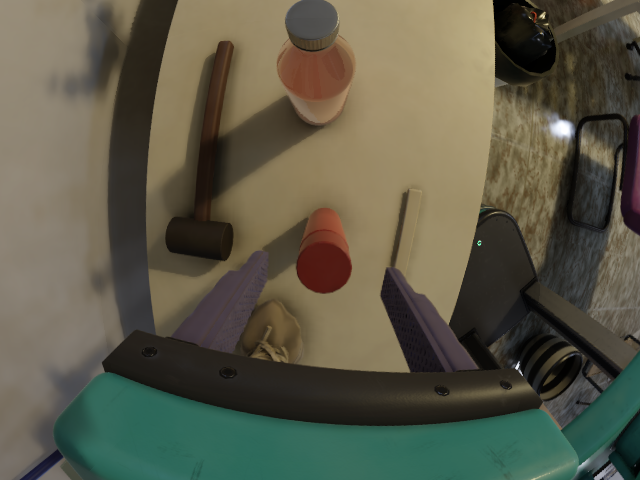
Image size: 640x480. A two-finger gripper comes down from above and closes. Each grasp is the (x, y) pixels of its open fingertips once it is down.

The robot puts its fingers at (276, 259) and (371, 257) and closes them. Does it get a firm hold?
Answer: Yes

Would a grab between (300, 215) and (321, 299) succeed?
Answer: Yes

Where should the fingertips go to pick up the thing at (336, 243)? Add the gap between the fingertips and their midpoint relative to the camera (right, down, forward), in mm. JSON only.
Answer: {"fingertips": [[287, 255], [360, 256]], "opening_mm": 67, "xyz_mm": [4, 15, 257]}

